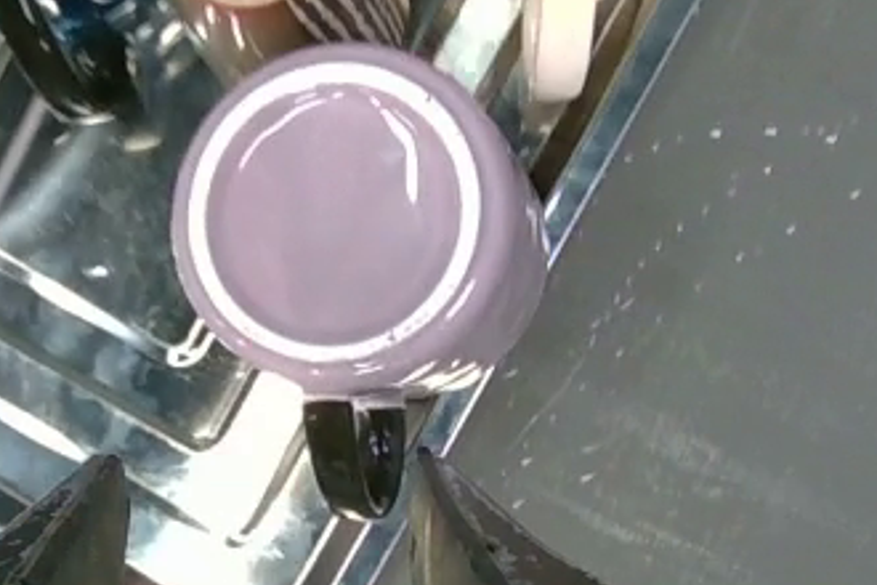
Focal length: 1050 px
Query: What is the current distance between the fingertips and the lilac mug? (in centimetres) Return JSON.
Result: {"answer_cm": 10.8}
